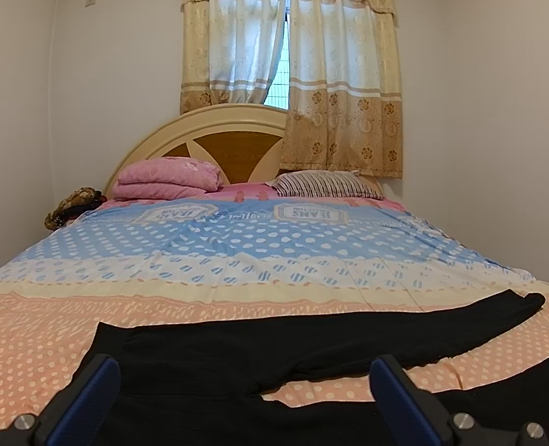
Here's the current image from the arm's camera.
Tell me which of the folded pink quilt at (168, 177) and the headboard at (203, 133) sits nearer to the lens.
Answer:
the folded pink quilt
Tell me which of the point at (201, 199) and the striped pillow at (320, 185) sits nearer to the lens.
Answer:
the point at (201, 199)
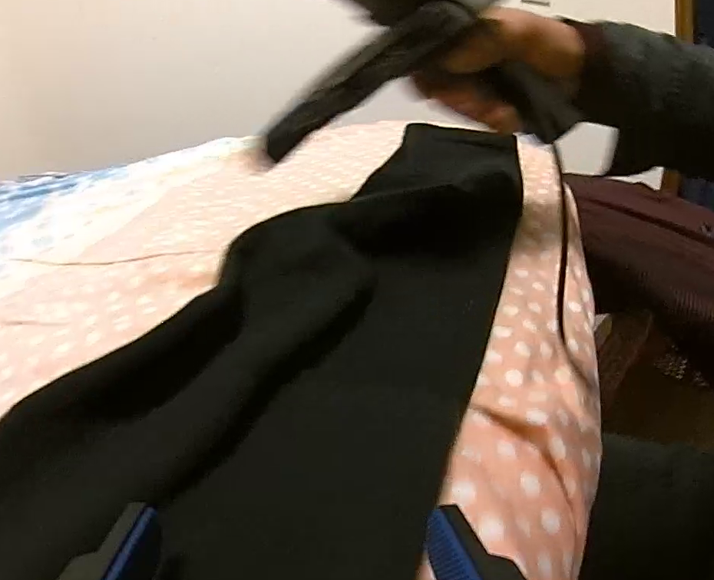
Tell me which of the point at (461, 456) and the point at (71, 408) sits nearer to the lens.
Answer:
the point at (71, 408)
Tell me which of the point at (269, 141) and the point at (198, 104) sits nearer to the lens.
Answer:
the point at (269, 141)
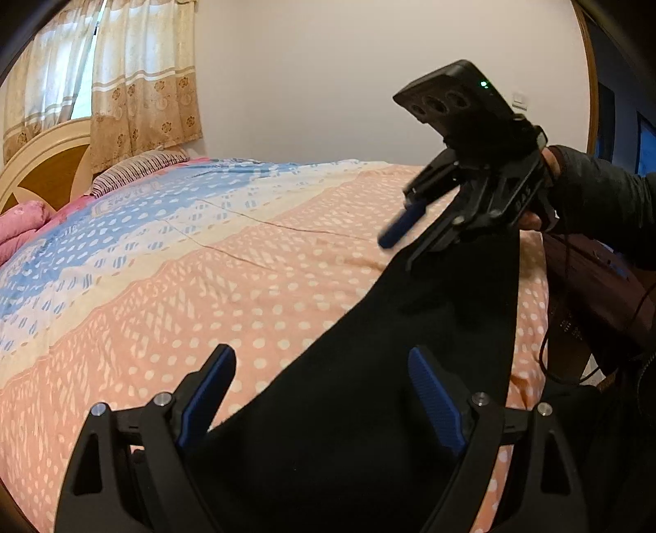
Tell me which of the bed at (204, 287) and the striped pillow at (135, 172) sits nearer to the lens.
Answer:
the bed
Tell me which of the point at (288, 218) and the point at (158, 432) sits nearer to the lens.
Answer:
the point at (158, 432)
